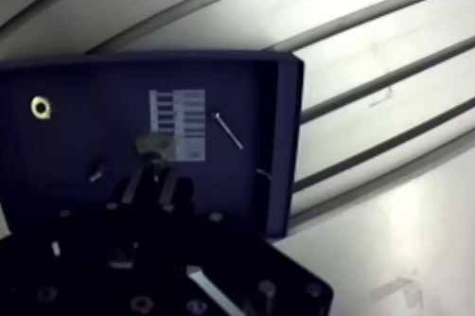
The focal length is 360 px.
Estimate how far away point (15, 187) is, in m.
0.239
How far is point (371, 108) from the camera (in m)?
0.246
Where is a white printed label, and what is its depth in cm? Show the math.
Location: (177, 105)
Edge pixels: (150, 125), (204, 125)
Apparent size = 204 - 150 = 54 px
Actual size ≈ 3.6 cm
Distance from the camera = focal length * actual size / apparent size = 360 * 3.6 / 54 = 24.0 cm
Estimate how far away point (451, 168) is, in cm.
25.9
